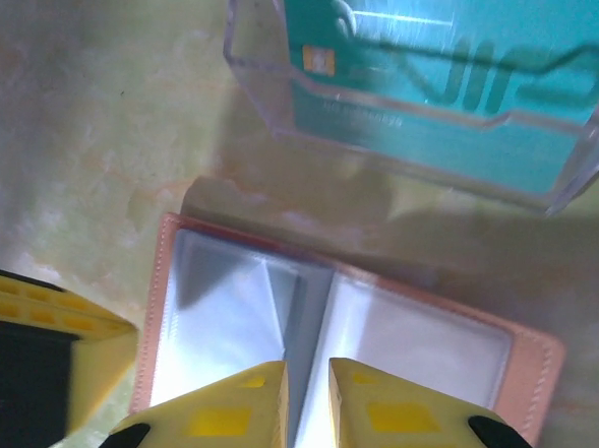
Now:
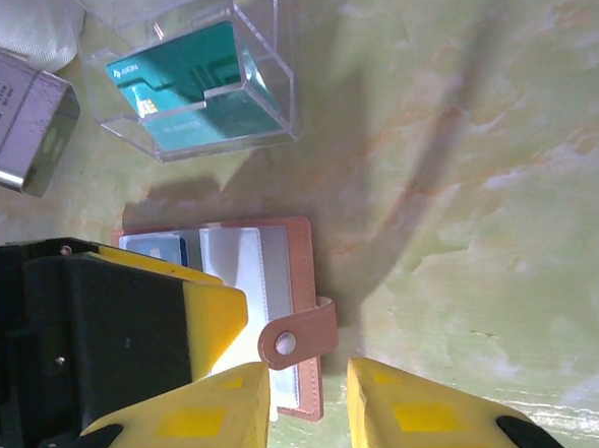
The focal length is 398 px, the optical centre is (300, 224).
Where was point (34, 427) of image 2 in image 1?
moved
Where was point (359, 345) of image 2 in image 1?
out of view
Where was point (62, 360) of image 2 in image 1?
moved
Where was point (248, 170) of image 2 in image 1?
[434, 218]
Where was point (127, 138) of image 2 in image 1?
[225, 77]
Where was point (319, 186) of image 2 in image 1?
[555, 297]
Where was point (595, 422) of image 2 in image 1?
out of view
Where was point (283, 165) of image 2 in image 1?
[502, 238]
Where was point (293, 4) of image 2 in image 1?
out of view
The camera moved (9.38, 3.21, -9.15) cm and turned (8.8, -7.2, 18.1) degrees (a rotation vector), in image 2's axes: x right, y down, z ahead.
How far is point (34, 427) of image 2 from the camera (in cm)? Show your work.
Same point in image 1: it moved, so can't triangulate
Estimated depth ≈ 11.8 cm
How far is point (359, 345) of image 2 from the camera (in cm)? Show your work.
Same point in image 1: out of view, so can't triangulate
Estimated depth ≈ 19.8 cm
